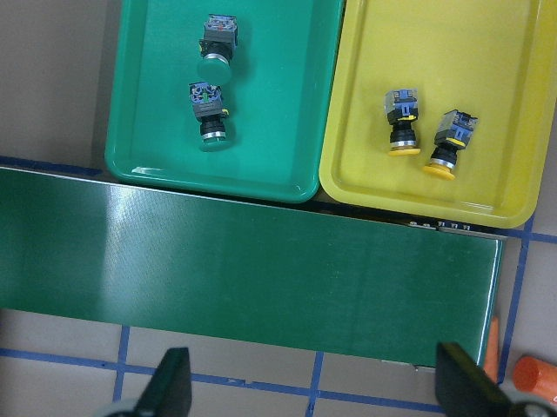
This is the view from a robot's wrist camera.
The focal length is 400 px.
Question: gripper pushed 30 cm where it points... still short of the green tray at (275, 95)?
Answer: yes

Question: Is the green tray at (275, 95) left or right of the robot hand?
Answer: left

